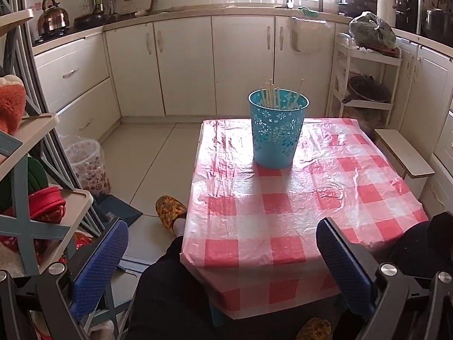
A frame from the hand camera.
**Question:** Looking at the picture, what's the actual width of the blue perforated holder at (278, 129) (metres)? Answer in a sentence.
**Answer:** I'd estimate 0.115m.

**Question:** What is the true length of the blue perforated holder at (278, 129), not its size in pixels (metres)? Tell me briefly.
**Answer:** Around 0.199m long.

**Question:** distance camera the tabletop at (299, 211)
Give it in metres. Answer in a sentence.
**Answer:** The tabletop at (299, 211) sits about 0.431m away.

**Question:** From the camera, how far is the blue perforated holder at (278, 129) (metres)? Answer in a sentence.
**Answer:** Its depth is about 0.478m.

